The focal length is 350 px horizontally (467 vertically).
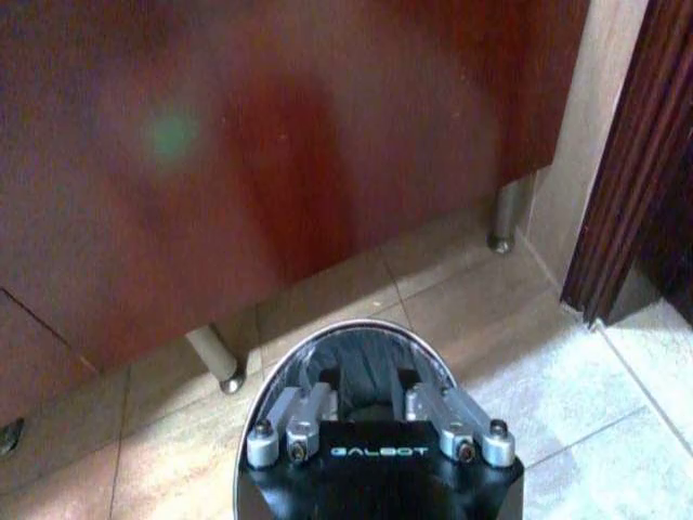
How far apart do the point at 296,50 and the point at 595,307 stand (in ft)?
1.886

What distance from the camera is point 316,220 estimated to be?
51.2 centimetres

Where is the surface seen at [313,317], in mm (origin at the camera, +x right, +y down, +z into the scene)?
(-79, 84, 772)

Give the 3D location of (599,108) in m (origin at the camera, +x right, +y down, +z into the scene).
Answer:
(0.357, -0.169, 0.501)

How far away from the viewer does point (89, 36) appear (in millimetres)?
321

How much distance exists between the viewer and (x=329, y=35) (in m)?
0.383

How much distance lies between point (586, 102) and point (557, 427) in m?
0.376

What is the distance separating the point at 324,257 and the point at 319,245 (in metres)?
0.021

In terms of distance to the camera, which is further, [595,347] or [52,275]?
[595,347]

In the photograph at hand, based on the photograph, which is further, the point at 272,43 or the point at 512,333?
the point at 512,333

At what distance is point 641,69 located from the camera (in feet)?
1.429

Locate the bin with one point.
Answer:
(363, 348)

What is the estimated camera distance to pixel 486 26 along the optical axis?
43.3 cm

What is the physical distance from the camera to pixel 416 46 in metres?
0.419

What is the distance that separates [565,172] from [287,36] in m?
0.490

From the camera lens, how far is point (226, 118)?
398 millimetres

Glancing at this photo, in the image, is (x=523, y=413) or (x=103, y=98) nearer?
(x=103, y=98)

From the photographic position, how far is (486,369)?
0.628 meters
